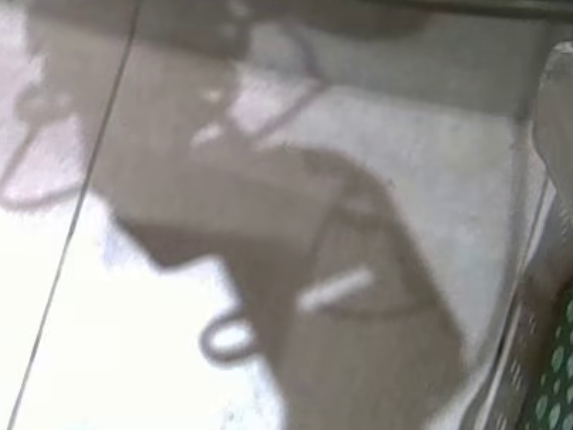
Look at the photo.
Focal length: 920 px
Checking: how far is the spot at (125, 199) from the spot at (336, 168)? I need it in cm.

~17 centimetres

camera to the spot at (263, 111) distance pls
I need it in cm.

~73 centimetres

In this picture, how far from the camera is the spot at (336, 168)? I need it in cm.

~74 centimetres

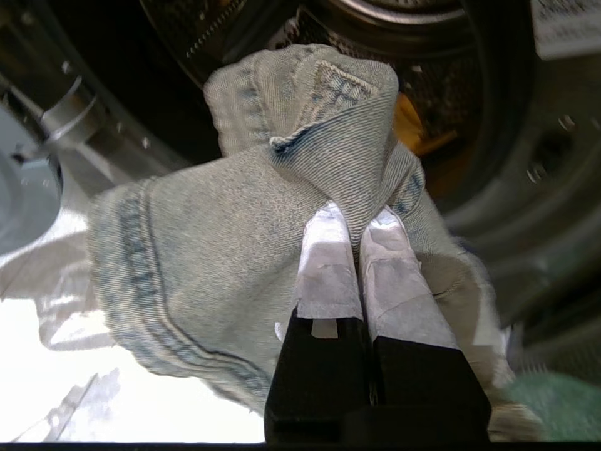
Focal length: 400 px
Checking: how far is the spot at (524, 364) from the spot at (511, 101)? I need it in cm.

~54 centimetres

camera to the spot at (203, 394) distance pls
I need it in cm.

~81 centimetres

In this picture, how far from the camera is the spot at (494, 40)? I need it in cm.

~21 centimetres

